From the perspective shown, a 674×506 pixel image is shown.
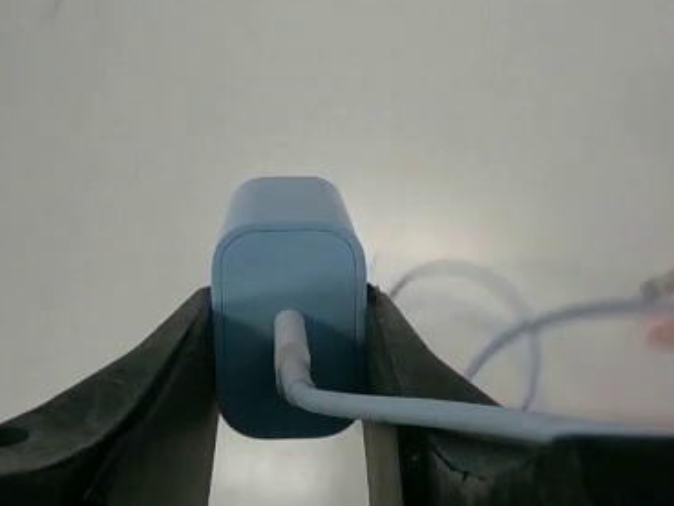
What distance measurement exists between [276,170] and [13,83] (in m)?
0.286

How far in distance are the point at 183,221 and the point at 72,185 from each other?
0.387 feet

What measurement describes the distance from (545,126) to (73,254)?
38.0 cm

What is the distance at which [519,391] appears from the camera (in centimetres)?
43.8

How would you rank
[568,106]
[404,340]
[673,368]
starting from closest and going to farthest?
[404,340]
[673,368]
[568,106]

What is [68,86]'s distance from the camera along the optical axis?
1.969 feet

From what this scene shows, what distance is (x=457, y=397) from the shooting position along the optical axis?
0.093m

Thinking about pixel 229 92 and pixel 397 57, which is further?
pixel 229 92

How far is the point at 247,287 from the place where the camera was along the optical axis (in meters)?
0.126

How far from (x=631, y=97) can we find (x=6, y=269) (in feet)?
1.663

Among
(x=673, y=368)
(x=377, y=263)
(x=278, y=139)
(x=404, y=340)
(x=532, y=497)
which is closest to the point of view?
(x=532, y=497)

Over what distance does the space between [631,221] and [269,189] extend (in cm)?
33.0

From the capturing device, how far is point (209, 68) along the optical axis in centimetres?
54.6

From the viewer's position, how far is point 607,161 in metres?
0.429

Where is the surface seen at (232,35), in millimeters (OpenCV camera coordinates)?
(-80, -167, 540)

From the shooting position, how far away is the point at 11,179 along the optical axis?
61.7cm

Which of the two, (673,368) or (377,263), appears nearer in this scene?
(673,368)

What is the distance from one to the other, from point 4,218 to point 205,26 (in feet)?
0.811

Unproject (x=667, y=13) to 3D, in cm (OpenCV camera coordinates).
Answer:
(19.6, -14.2, 42.2)

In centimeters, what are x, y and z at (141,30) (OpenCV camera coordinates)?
(-16.0, -18.3, 57.5)

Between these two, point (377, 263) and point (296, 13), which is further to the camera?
point (296, 13)

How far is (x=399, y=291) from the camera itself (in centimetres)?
47.3

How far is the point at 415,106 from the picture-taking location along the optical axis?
0.478 metres
